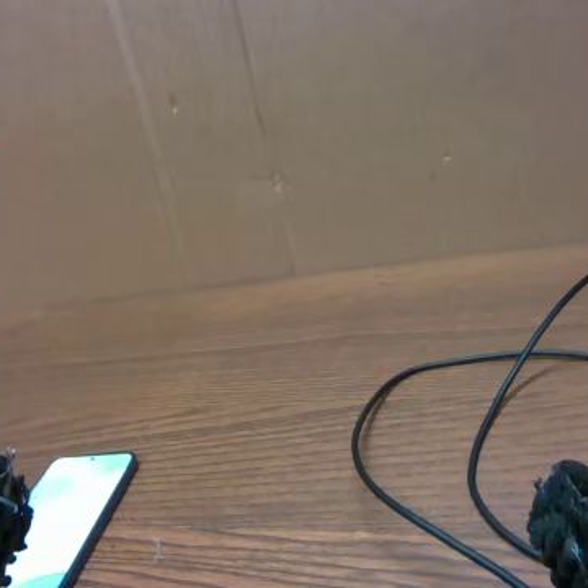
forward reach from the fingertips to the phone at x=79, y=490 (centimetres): 21.3
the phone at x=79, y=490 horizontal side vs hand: left
